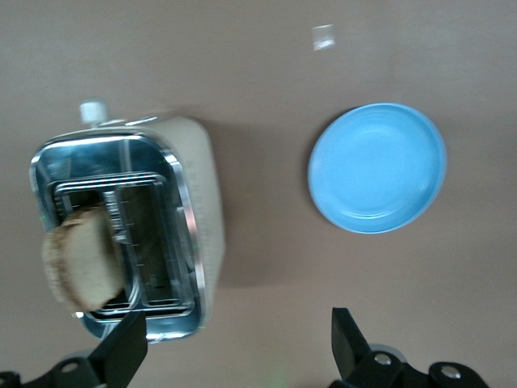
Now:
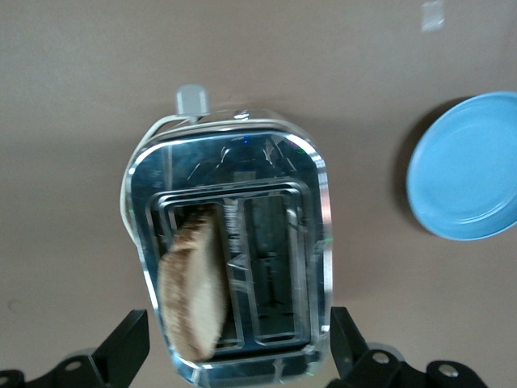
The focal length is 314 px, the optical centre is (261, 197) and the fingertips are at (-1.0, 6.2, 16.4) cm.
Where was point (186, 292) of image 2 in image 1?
[65, 254]
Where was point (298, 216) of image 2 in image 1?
[164, 201]
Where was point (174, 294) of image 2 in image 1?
[54, 256]
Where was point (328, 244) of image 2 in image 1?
[191, 225]
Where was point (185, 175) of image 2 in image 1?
[71, 168]
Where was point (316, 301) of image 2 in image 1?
[187, 272]
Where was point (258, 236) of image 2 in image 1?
[138, 217]
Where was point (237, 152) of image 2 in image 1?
[109, 151]
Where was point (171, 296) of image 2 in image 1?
[51, 257]
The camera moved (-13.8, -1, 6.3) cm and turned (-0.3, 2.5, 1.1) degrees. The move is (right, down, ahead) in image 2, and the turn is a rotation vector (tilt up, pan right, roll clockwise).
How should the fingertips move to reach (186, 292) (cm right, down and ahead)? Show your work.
In image 1: (65, 254)
Lens distortion: small
Without the rotation = (65, 254) rotated by (0.3, -2.5, -1.1) degrees = (47, 258)
Shift in x = 47 - 186 = -139 px
Pixels from centre = 47 - 261 = -214 px
Depth = (focal length * move right - pixels from centre * move ahead) / shift = (314 * (-13.8) - (-214) * 6.3) / (-139) = (-4333.2 - (-1348.2)) / (-139) = -2985 / (-139) = 21.5 cm
Right of the camera = (x - centre x) * depth / focal length = (186 - 261) * 21.5 / 314 = -5.1 cm
Down from the camera = (y - centre y) * depth / focal length = (292 - 197) * 21.5 / 314 = 6.5 cm
Offset = (right, down, depth) - fingertips = (-5.1, 6.5, 21.5) - (-1.0, 6.2, 16.4) = (-4.1, 0.3, 5.1) cm
Between the fingers? no
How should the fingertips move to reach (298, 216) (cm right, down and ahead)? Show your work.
In image 1: (164, 201)
Lens distortion: small
Without the rotation = (164, 201) rotated by (0.3, -2.5, -1.1) degrees = (149, 201)
Shift in x = 149 - 298 = -149 px
Pixels from centre = 149 - 261 = -112 px
Depth = (focal length * move right - pixels from centre * move ahead) / shift = (314 * (-13.8) - (-112) * 6.3) / (-149) = (-4333.2 - (-705.6)) / (-149) = -3627.6 / (-149) = 24.3 cm
Right of the camera = (x - centre x) * depth / focal length = (298 - 261) * 24.3 / 314 = 2.9 cm
Down from the camera = (y - centre y) * depth / focal length = (216 - 197) * 24.3 / 314 = 1.5 cm
Offset = (right, down, depth) - fingertips = (2.9, 1.5, 24.3) - (-1.0, 6.2, 16.4) = (3.9, -4.7, 7.9) cm
Between the fingers? no
